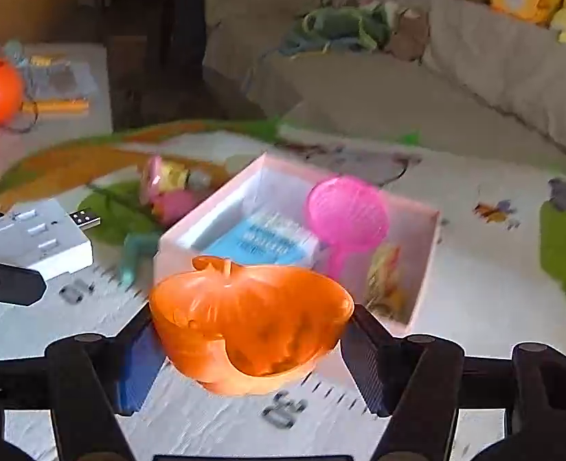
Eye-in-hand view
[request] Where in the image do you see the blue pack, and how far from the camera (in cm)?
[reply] (x=259, y=240), 44 centimetres
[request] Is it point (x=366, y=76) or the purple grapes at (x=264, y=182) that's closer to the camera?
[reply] No purple grapes in view, so I can't say.
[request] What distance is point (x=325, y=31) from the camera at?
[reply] Depth: 162 centimetres.
